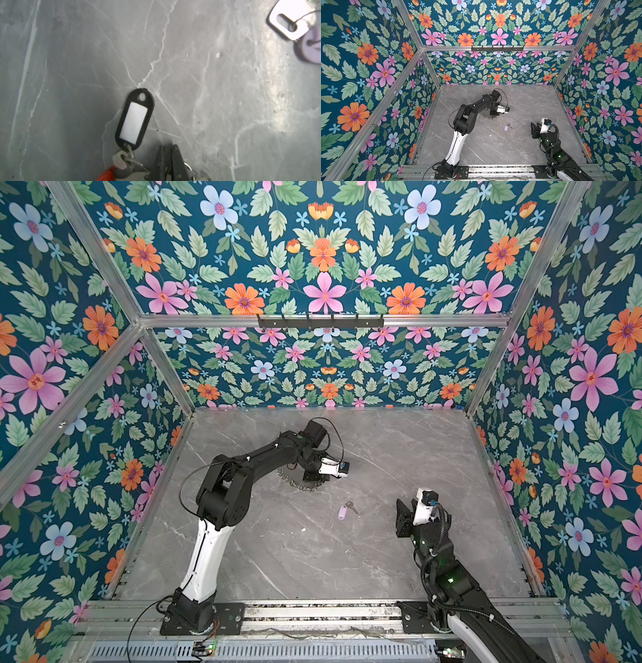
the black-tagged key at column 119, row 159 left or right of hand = left
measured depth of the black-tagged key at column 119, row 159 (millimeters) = 107
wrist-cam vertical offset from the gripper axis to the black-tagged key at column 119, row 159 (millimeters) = down 16
